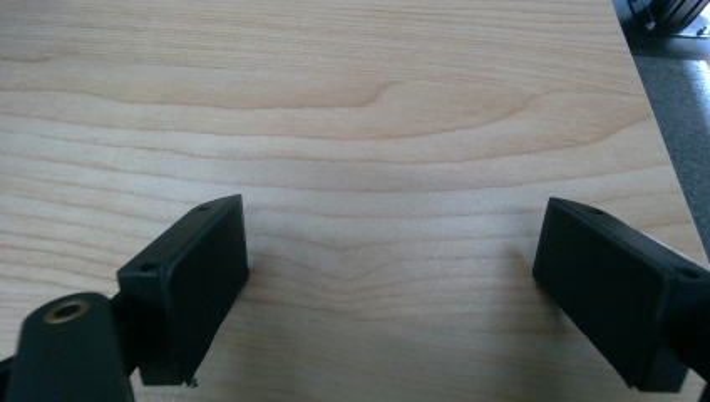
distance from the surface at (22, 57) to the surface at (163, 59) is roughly 6.8 cm
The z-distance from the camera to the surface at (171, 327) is 6.7 cm.
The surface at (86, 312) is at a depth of 6.0 cm.
